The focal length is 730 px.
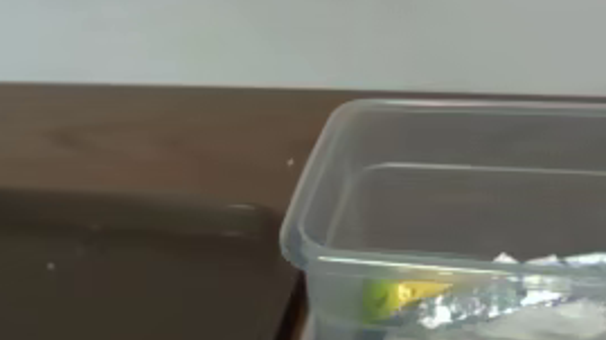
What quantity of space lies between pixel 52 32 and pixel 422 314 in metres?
0.484

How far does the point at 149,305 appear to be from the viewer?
38.7 cm

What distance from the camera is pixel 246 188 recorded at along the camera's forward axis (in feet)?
1.577

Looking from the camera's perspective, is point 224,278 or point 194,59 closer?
point 224,278

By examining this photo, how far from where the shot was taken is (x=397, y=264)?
0.250 metres

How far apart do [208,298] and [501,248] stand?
6.06 inches

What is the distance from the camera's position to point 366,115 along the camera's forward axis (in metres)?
0.322

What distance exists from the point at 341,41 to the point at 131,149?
7.25 inches

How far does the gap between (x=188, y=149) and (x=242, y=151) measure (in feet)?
0.137

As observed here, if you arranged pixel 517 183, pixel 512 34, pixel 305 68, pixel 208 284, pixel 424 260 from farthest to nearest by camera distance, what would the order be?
1. pixel 305 68
2. pixel 512 34
3. pixel 208 284
4. pixel 517 183
5. pixel 424 260

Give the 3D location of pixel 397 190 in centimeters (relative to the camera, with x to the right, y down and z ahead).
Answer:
(4.4, 1.0, 34.1)

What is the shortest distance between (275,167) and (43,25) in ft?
0.906

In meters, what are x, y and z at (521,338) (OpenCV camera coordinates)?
(0.083, 0.064, 0.272)

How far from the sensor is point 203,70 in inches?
24.65

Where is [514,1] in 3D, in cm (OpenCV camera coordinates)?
(15.7, -12.4, 53.9)

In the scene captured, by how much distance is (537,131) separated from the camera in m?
0.319

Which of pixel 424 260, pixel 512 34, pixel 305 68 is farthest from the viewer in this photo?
pixel 305 68

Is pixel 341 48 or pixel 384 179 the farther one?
pixel 341 48

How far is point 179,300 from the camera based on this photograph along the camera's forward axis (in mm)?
388

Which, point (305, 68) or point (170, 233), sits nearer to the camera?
point (170, 233)

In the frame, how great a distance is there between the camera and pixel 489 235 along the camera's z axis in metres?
0.350

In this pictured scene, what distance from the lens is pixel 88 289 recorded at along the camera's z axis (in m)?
0.403

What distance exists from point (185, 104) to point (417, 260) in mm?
391
